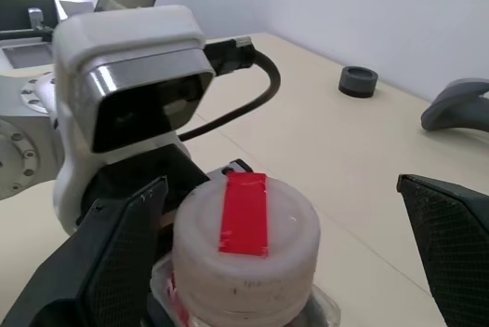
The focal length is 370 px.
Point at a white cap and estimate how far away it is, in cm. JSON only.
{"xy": [244, 294], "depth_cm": 8.6}
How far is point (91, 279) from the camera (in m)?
0.062
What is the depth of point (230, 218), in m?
0.097
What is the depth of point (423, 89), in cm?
64.4
